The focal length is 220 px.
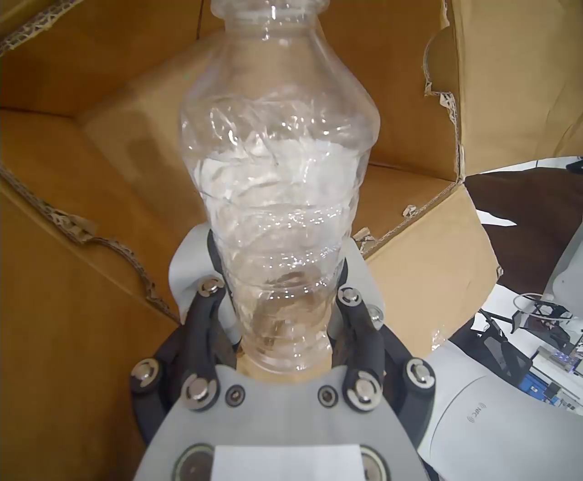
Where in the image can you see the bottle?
[278,160]

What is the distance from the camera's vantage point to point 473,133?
19.8 cm

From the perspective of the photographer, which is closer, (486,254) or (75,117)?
(75,117)

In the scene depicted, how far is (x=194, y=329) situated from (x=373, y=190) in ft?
0.837

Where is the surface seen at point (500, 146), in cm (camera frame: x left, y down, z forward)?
(-22.7, -10.0, 21.0)

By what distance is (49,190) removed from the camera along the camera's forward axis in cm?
11.7

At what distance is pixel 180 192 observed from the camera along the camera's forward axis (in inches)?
10.52

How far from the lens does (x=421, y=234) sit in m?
0.209

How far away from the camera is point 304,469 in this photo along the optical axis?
45 millimetres

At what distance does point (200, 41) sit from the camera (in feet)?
0.705

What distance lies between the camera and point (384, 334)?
82mm

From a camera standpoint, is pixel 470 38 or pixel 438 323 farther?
pixel 438 323

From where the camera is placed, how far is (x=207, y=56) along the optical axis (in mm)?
224

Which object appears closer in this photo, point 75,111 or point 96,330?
point 96,330

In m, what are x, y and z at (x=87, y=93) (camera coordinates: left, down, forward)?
(0.170, -0.130, 0.174)

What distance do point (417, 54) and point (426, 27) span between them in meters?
0.021

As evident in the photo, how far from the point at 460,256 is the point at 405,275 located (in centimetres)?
6.5

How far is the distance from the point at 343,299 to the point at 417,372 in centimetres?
3.5
